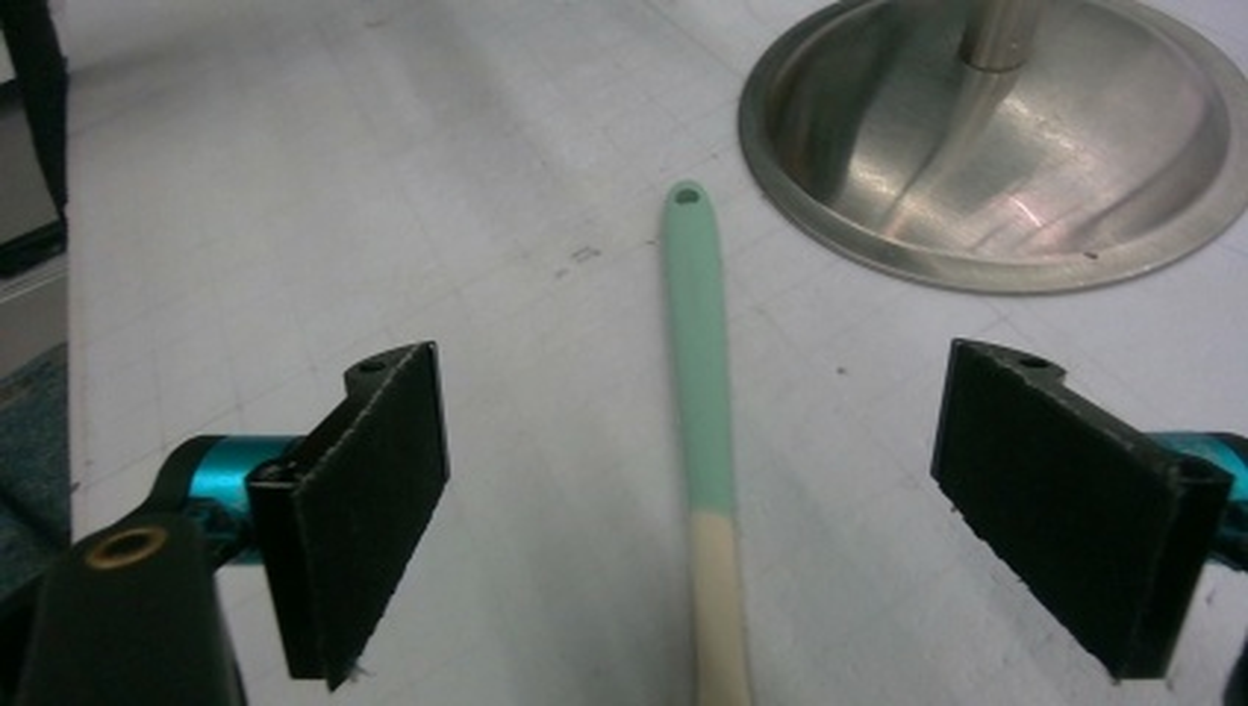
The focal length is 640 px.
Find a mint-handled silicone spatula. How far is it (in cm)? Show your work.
Position in the image: (699, 428)
Edge pixels: (681, 445), (731, 441)
Apparent size = sqrt((731 - 681)^2 + (445 - 441)^2) = 50 px
True size ≈ 1.2 cm
Depth = focal length * true size / apparent size = 640 * 1.2 / 50 = 15.4 cm
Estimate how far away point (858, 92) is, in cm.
20.4
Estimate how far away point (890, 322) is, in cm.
16.8
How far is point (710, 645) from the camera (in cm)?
13.0
